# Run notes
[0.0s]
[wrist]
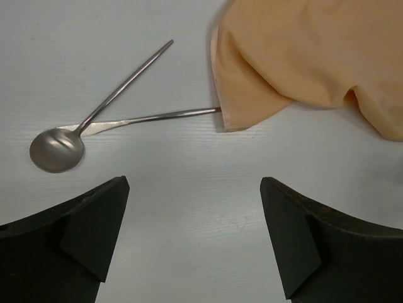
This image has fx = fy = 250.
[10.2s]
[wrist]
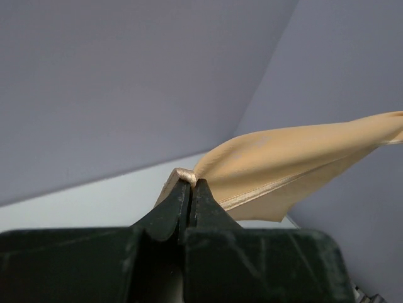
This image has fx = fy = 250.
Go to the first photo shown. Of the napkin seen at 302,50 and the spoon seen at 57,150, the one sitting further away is the napkin.
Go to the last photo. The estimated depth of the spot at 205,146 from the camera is 102.4 centimetres.
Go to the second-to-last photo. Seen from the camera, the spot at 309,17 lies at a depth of 37.0 centimetres.
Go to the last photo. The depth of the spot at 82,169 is 70.8 centimetres.
